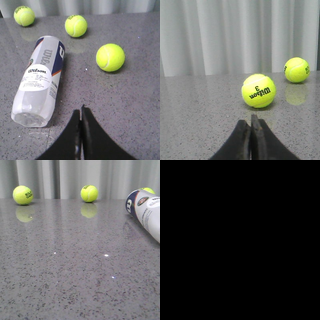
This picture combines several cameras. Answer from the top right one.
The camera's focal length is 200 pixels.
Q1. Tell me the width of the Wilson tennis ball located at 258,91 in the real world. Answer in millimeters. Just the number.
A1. 67

